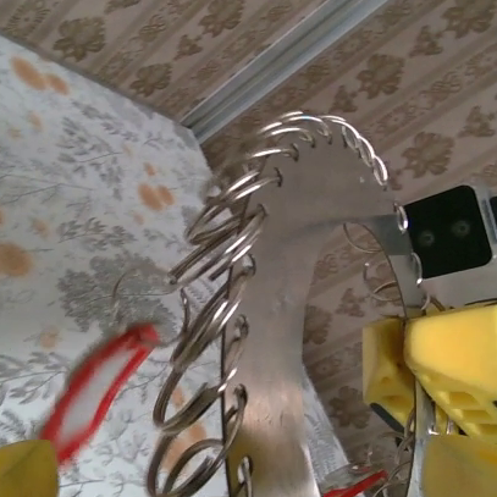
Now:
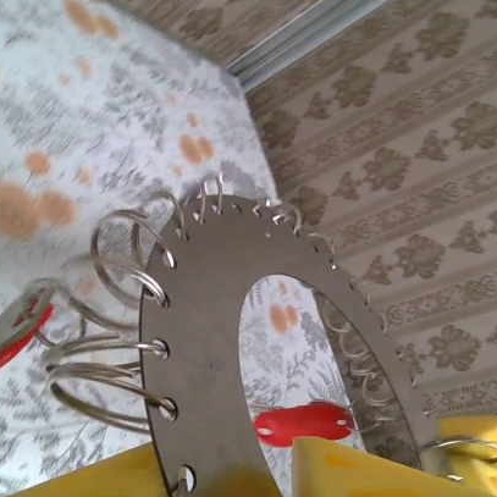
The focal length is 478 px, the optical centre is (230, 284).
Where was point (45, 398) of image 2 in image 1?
hidden
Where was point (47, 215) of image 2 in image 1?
[1, 267]
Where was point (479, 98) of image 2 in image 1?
[424, 128]
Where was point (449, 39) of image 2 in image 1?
[389, 77]
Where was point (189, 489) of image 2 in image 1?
moved
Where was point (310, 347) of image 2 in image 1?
hidden
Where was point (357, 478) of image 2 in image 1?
on the gripper
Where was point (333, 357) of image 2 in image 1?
[317, 396]
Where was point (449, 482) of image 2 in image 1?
on the gripper
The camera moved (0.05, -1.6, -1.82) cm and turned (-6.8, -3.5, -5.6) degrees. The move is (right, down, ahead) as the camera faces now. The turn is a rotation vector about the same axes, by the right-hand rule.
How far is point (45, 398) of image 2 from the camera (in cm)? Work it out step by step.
In image 1: hidden, so can't triangulate
Estimated depth ≈ 31.8 cm
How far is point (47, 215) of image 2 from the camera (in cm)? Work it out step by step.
In image 1: (1, 267)
Lens distortion: small
Corrected for the turn = (1, 267) rotated by (6.8, 3.5, 5.6) degrees = (38, 190)
Parallax in y = 190 − 215 = -25 px
Pixels from centre = 190 − 284 = -94 px
Depth = (focal length × move down − pixels from centre × move ahead) / parallax = (478 × (-1.6) − (-94) × (-1.82)) / (-25) = (-764.8 − 171.08) / (-25) = -935.88 / (-25) = 37.4 cm
